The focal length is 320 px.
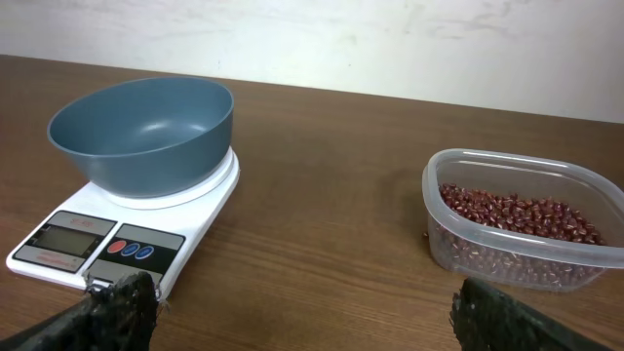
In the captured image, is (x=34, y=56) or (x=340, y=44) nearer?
(x=340, y=44)

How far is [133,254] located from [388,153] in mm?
329

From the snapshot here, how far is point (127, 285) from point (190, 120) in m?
0.34

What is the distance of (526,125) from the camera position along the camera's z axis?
1.703ft

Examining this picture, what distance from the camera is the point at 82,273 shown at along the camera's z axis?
263 mm

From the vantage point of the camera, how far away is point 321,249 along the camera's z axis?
308mm

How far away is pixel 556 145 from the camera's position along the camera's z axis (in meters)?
0.47

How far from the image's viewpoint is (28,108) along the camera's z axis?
53.8cm

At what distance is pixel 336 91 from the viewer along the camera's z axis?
612 millimetres

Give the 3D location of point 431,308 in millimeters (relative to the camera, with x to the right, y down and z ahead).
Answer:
(101, 110, 260)

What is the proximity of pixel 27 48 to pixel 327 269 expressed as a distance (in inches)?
35.26

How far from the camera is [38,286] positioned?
0.887ft

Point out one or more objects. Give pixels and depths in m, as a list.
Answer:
- bowl (146, 132): 0.383 m

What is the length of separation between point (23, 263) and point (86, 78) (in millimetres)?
518

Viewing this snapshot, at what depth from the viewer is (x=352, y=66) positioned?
1.911 feet

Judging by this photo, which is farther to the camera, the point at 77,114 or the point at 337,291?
the point at 77,114

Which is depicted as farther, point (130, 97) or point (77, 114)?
point (130, 97)

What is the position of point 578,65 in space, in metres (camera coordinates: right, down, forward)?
(0.427, -0.173, 0.496)
